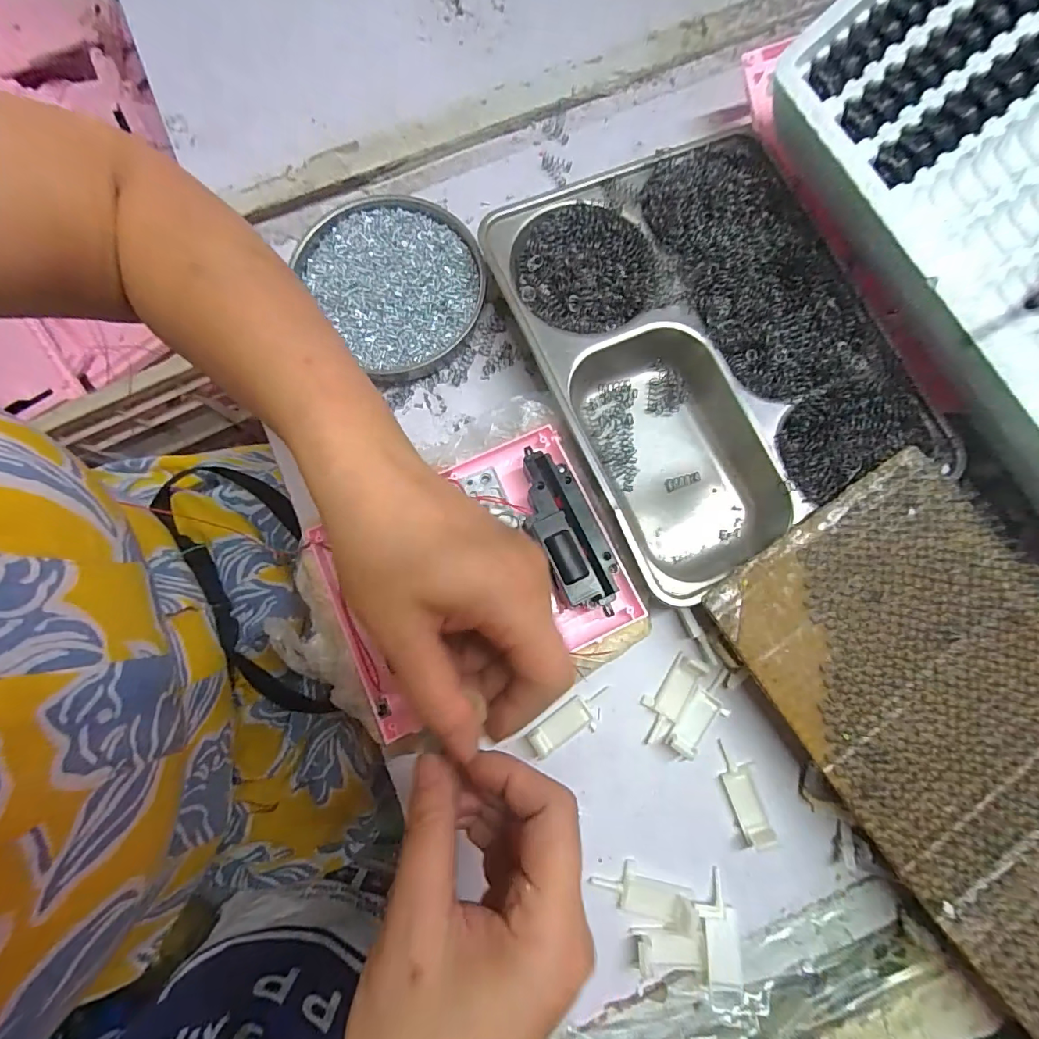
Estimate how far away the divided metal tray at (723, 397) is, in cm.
32.1
